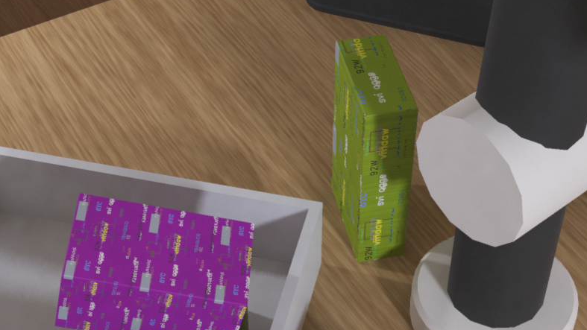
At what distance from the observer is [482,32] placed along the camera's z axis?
3.879 feet

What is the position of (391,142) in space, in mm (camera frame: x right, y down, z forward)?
(75, -17, 885)

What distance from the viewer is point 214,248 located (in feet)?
2.71

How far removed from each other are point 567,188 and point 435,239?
243 mm

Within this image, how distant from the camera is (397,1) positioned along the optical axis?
1.22 m

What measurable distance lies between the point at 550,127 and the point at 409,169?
19.3 centimetres

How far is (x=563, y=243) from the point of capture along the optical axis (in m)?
0.99

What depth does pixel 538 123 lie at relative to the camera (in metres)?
0.73

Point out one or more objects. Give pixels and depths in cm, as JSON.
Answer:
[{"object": "box", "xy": [372, 146], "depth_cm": 88.3}]

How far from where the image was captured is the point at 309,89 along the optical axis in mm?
1136

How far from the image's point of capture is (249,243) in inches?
32.94

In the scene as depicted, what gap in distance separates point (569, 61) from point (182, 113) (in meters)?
0.50

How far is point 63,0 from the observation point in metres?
2.74

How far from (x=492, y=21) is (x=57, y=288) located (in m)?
0.44

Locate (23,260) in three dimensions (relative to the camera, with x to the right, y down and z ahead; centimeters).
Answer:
(-22.7, 8.0, 97.8)
